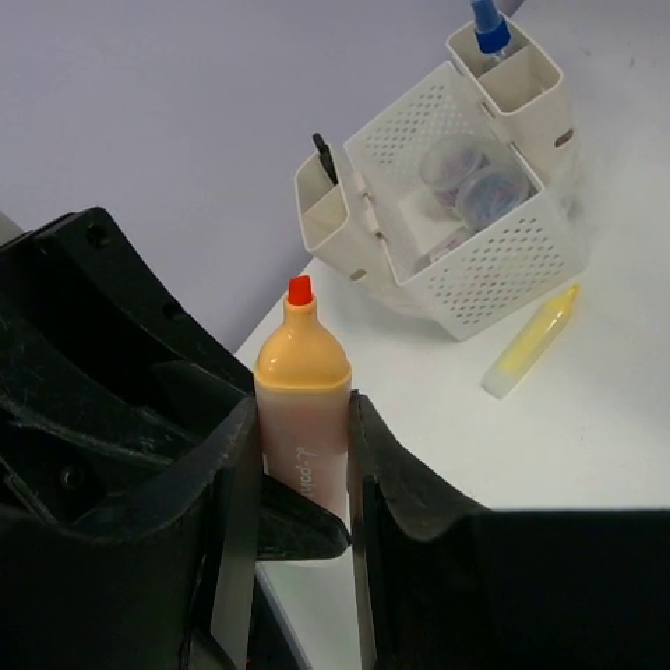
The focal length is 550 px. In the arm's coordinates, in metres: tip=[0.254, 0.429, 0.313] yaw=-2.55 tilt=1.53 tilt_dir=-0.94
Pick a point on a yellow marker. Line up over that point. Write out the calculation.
Yellow marker: pixel (529, 342)
Where the gripper would land: (307, 410)
Gap right in the picture ≈ 0.003 m
Gap up in the picture ≈ 0.175 m
Picture right, in the arm's axes = (cos(yaw), sin(yaw)) = (cos(-2.55), sin(-2.55)) = (-0.830, -0.558)
Picture up, in the arm's axes = (-sin(yaw), cos(yaw)) = (0.558, -0.830)
Move = gap right × picture right + gap up × picture up = 0.003 × (-0.830, -0.558) + 0.175 × (0.558, -0.830) = (0.095, -0.147) m
Target = tip + move = (0.254, 0.429) + (0.095, -0.147) = (0.349, 0.282) m
Length of the move = √(0.095² + (-0.147)²) = 0.175 m
Lined up before the move (within 0.02 m)? 0.175 ≥ 0.02, so no
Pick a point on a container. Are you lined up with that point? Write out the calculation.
Container: pixel (505, 272)
Where the gripper would land: (307, 410)
Gap right in the picture ≈ 0.009 m
Gap up in the picture ≈ 0.212 m
Picture right, in the arm's axes = (cos(yaw), sin(yaw)) = (cos(-2.55), sin(-2.55)) = (-0.830, -0.558)
Picture up, in the arm's axes = (-sin(yaw), cos(yaw)) = (0.558, -0.830)
Move = gap right × picture right + gap up × picture up = 0.009 × (-0.830, -0.558) + 0.212 × (0.558, -0.830) = (0.111, -0.181) m
Target = tip + move = (0.254, 0.429) + (0.111, -0.181) = (0.365, 0.248) m
Length of the move = √(0.111² + (-0.181)²) = 0.212 m
Lined up (within 0.02 m)? 0.212 ≥ 0.02, so no
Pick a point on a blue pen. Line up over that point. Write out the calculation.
Blue pen: pixel (487, 21)
Where the gripper would land: (307, 410)
Gap right in the picture ≈ 0.069 m
Gap up in the picture ≈ 0.330 m
Picture right, in the arm's axes = (cos(yaw), sin(yaw)) = (cos(-2.55), sin(-2.55)) = (-0.830, -0.558)
Picture up, in the arm's axes = (-sin(yaw), cos(yaw)) = (0.558, -0.830)
Move = gap right × picture right + gap up × picture up = 0.069 × (-0.830, -0.558) + 0.330 × (0.558, -0.830) = (0.127, -0.312) m
Target = tip + move = (0.254, 0.429) + (0.127, -0.312) = (0.381, 0.117) m
Length of the move = √(0.127² + (-0.312)²) = 0.337 m
Lined up before the move (within 0.02 m)? 0.337 ≥ 0.02, so no
